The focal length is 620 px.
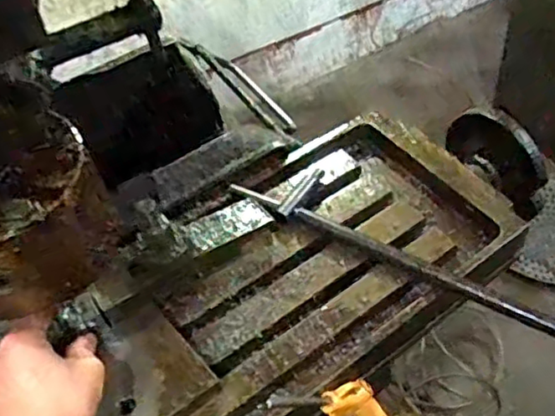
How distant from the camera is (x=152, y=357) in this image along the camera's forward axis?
20.71 inches

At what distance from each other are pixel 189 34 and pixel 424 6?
3.094ft

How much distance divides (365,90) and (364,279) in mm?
1743

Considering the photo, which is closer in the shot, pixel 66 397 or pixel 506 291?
pixel 66 397

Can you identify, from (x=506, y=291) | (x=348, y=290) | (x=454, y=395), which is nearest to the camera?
(x=348, y=290)

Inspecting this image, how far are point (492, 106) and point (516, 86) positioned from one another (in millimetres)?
163

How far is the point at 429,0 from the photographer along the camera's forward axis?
88.87 inches

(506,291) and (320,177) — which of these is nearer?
(320,177)

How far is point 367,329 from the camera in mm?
559

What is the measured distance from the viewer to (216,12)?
179.0 centimetres

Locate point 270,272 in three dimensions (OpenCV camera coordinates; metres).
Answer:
(-0.003, 0.062, 0.598)

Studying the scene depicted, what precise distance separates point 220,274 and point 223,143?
155 millimetres

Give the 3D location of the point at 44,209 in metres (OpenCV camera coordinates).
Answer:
(-0.129, 0.003, 0.394)

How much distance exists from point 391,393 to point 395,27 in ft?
4.480

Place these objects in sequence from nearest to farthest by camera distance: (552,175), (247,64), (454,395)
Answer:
(454,395)
(552,175)
(247,64)

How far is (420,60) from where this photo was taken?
226.6 centimetres

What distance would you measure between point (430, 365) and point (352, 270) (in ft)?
3.034

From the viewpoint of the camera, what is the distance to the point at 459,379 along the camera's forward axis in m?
1.370

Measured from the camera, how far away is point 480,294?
1.733ft

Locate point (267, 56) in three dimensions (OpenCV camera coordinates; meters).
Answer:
(-0.014, -0.463, 2.014)

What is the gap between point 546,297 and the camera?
1.522 m

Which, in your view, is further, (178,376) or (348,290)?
(348,290)

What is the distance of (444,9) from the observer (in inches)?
91.13
